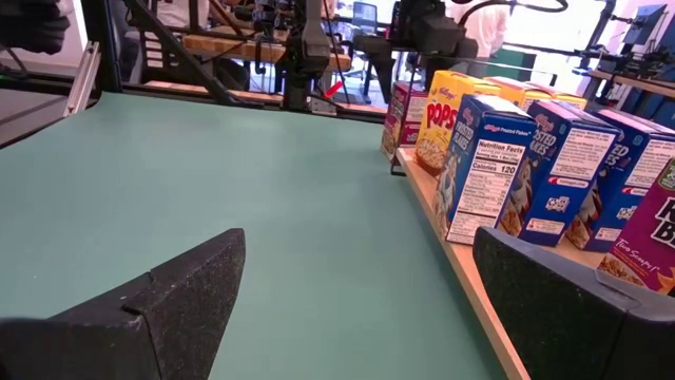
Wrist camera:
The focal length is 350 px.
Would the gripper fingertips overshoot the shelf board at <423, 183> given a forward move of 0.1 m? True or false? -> false
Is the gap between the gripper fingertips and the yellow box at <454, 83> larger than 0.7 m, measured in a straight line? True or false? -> false
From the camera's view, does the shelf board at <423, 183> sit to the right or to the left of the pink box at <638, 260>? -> left
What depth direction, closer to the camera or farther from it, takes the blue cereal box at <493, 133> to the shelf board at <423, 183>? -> farther
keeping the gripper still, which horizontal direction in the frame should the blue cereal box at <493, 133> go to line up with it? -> left
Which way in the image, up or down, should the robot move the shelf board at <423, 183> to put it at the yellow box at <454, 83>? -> up
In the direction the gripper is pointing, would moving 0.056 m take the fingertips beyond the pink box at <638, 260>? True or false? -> false
